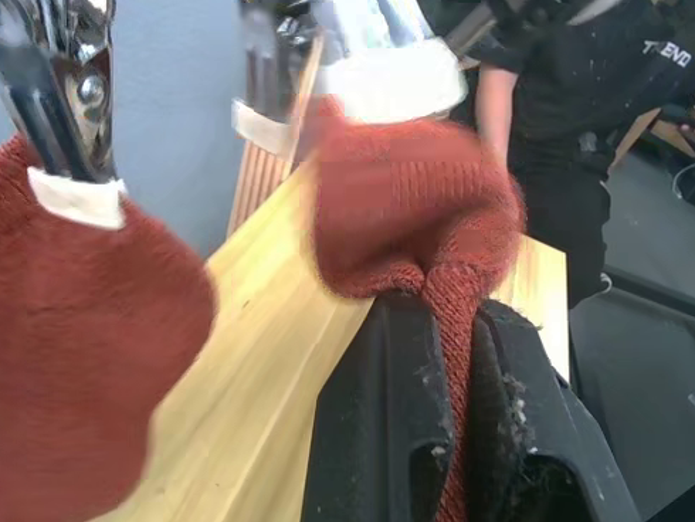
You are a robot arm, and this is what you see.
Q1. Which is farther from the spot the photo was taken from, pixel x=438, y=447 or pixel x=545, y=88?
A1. pixel x=545, y=88

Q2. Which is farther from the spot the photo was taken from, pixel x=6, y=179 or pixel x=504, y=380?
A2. pixel x=6, y=179

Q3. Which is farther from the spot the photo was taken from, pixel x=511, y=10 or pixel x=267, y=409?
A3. pixel x=267, y=409

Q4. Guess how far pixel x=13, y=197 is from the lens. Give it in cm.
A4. ~15 centimeters

